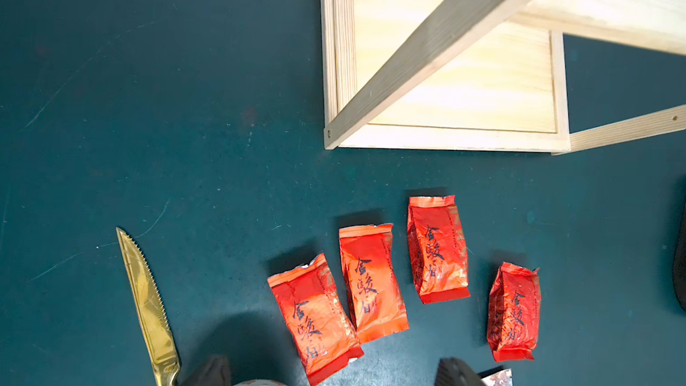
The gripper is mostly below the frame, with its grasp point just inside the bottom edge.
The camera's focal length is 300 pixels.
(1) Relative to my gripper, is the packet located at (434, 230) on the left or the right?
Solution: right
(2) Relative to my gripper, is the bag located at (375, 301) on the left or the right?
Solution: right
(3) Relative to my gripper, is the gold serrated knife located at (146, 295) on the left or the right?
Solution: left
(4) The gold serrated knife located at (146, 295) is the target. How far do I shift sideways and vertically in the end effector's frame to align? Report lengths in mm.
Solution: left: 152 millimeters, then down: 84 millimeters
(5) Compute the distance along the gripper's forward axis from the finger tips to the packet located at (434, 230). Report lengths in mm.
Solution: 197 millimeters
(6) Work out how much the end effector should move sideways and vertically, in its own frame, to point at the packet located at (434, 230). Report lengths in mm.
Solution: right: 102 millimeters, then down: 70 millimeters
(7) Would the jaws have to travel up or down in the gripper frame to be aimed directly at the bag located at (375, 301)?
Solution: down
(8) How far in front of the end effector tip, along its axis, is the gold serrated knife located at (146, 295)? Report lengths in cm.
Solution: 12.5 centimeters
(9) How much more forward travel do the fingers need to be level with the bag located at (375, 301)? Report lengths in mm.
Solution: 150 millimeters
